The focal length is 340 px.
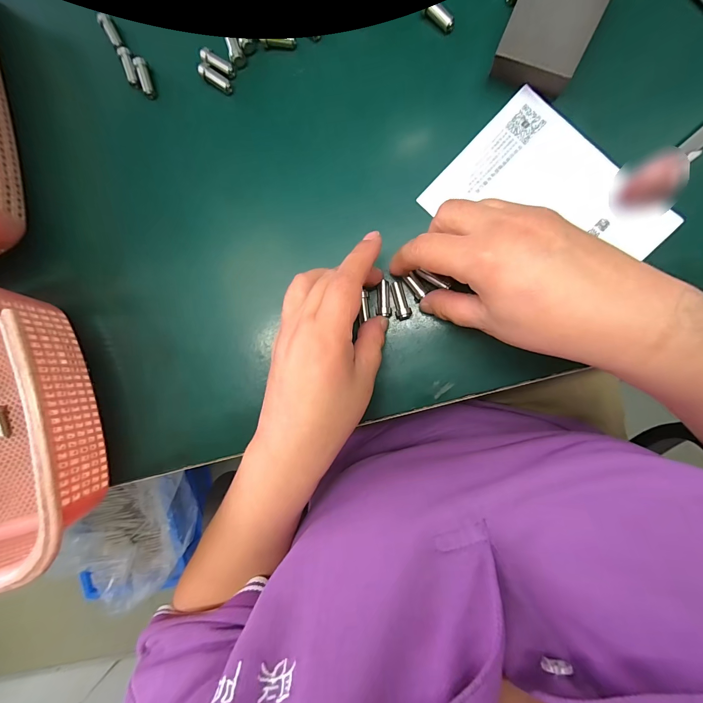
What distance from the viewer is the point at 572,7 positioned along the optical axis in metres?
0.20

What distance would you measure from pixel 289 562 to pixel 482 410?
0.855 ft

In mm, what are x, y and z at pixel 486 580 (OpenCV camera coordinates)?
(66, 111, 162)

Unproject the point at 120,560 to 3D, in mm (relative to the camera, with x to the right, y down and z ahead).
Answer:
(-602, 544, 876)

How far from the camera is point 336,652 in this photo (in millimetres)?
152

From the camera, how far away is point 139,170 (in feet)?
1.20

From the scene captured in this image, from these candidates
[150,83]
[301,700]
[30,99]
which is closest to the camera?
[301,700]

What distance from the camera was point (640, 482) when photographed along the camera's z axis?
183 mm

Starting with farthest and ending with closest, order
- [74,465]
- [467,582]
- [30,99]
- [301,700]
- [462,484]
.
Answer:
[30,99] → [74,465] → [462,484] → [467,582] → [301,700]

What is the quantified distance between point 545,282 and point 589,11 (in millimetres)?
181

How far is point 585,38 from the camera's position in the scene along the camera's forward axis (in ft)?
0.67

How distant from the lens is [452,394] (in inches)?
9.60

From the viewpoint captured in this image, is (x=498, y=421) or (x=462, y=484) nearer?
(x=462, y=484)

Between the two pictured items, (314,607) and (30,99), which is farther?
(30,99)

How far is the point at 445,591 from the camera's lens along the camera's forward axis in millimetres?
165

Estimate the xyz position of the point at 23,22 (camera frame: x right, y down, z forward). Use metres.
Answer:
(-0.292, -0.294, 0.299)

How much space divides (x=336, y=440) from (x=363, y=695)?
107 mm

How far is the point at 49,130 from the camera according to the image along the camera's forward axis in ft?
1.00

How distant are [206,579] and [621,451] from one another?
287mm

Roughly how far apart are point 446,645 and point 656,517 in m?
0.12

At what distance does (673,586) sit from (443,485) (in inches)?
4.11

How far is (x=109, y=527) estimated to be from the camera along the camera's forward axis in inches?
34.75
